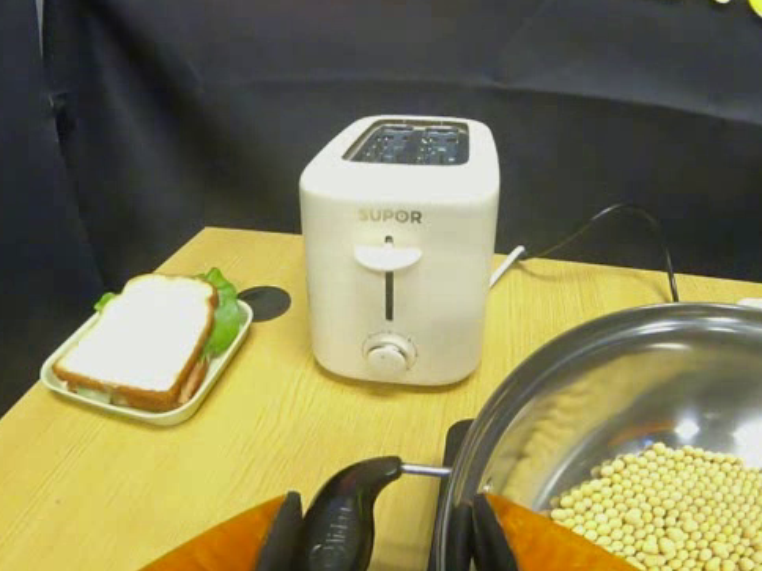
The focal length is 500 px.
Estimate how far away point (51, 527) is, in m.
0.205
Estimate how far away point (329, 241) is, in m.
0.280
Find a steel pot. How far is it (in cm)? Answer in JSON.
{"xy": [725, 378], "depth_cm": 21.5}
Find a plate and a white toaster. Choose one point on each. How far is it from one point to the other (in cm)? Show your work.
Plate: at (178, 412), depth ≈ 28.5 cm
White toaster: at (402, 176), depth ≈ 27.7 cm
Offset in the image plane ≈ 21.3 cm
Depth offset = 28.5 - 27.7 = 0.8 cm
Total distance = √(offset in the image plane² + depth offset²) = √(21.3² + 0.8²) = 21.3 cm
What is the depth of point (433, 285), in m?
0.289
